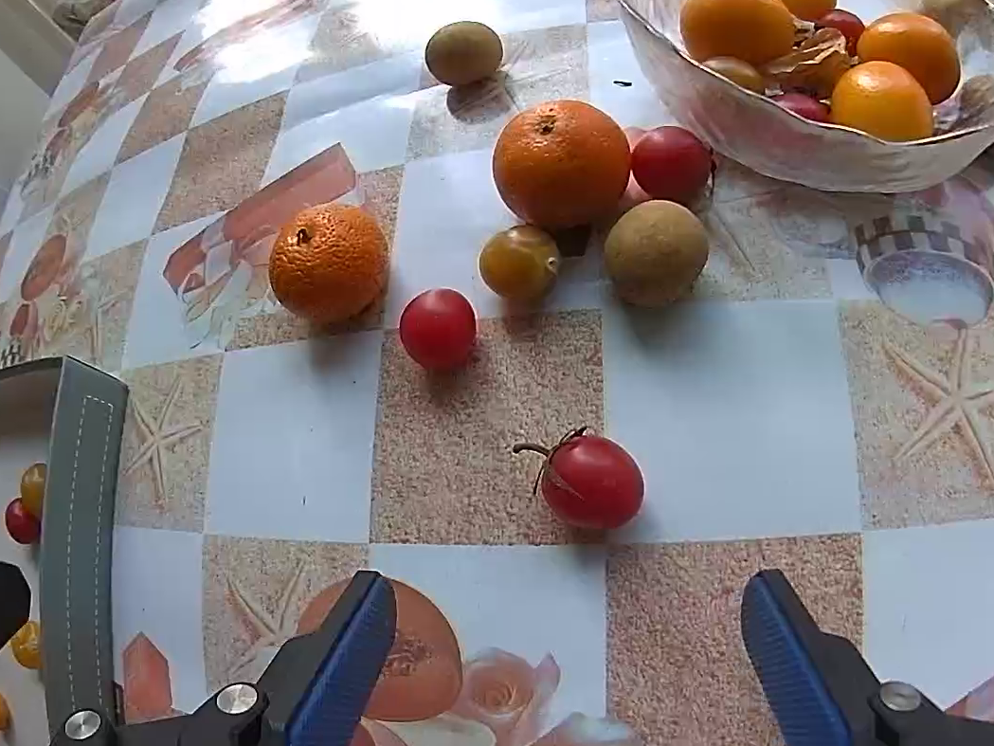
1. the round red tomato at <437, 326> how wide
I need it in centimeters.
2.1 centimeters
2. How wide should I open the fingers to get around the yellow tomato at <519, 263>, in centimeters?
2.1 centimeters
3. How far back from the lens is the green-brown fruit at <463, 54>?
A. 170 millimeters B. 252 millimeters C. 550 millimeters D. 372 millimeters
A
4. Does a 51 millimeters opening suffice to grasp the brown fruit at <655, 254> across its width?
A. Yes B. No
A
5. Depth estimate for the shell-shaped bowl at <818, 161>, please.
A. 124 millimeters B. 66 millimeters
A
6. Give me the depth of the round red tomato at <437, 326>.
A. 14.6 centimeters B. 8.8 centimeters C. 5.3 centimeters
A
